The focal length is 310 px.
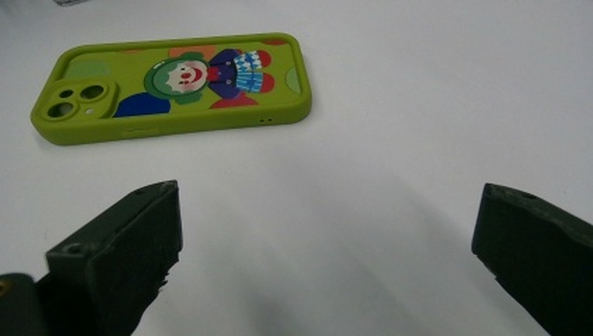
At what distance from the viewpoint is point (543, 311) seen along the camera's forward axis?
68mm

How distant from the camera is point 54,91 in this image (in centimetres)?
17.1

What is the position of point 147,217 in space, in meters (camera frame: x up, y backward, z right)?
(-0.012, -0.070, -0.035)

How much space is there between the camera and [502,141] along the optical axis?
172mm

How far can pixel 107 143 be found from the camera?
165mm

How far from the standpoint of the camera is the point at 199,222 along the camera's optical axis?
0.457ft

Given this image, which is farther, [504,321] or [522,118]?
[522,118]

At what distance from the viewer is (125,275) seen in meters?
0.062

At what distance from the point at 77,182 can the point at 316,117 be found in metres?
0.130

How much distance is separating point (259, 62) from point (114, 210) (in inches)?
5.75

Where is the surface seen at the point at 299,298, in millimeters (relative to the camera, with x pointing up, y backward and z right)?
(-52, -121, 1)

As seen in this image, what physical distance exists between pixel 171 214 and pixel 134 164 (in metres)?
0.093

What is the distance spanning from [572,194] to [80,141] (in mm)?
257

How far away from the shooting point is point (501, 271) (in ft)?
0.258

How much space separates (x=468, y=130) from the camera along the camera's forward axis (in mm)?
176

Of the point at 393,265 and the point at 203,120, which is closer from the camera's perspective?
the point at 393,265

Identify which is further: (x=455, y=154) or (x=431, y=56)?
(x=431, y=56)
